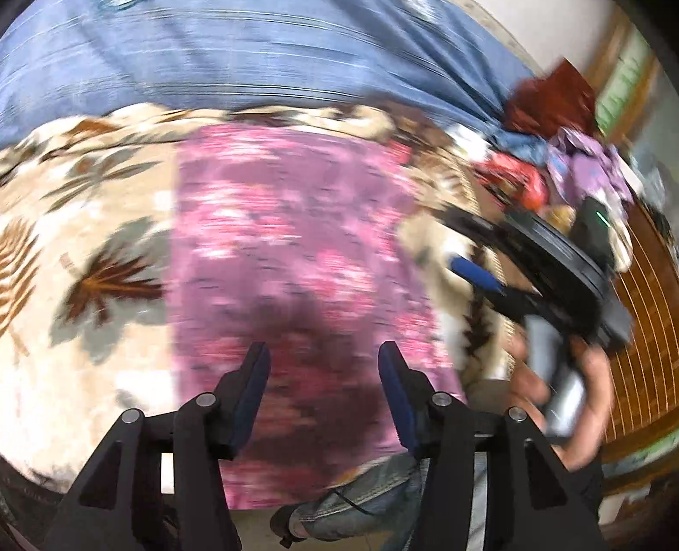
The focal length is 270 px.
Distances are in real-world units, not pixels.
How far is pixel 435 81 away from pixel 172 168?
0.56 meters

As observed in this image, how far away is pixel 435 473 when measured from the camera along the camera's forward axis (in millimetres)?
50

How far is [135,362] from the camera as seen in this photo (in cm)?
15.2

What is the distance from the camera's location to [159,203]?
0.23m

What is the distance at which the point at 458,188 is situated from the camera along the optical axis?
43.6 centimetres

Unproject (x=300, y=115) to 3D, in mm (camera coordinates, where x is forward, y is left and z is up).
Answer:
(409, 64, 281)

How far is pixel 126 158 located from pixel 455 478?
42.6cm

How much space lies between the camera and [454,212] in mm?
194

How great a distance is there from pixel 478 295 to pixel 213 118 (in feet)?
1.55

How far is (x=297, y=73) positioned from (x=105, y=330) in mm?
479

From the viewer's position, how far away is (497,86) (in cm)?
52.2

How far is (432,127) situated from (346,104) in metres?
0.18

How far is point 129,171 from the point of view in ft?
0.78

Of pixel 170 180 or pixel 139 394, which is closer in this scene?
pixel 139 394

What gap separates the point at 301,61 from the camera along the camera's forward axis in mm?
366

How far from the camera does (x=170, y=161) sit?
10.82 inches

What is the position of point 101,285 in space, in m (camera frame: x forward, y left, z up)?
(0.162, 0.202, -0.008)

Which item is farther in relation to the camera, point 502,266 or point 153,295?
point 502,266

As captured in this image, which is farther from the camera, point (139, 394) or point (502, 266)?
point (502, 266)

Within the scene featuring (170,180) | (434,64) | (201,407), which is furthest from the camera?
(434,64)

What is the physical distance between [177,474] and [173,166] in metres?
0.34

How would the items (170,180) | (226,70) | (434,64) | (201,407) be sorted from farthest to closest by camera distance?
(434,64), (226,70), (170,180), (201,407)

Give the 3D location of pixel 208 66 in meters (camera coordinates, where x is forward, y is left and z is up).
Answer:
(0.310, 0.215, 0.357)
